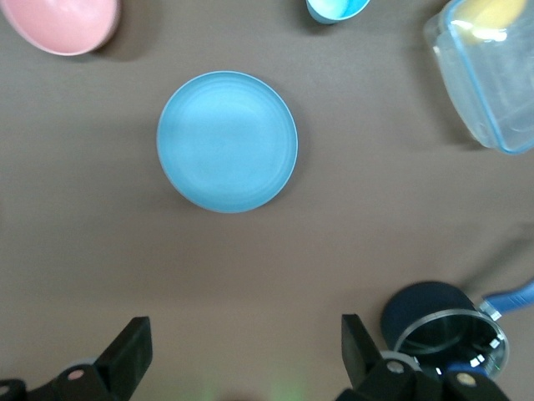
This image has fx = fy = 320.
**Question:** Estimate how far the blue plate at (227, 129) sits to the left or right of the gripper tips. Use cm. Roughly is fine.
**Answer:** 5 left

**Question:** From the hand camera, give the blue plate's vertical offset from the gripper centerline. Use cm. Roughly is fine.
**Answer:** 13 up

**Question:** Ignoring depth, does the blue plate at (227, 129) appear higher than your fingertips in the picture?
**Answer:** yes

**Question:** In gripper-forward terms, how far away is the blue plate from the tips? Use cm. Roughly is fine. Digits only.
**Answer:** 32

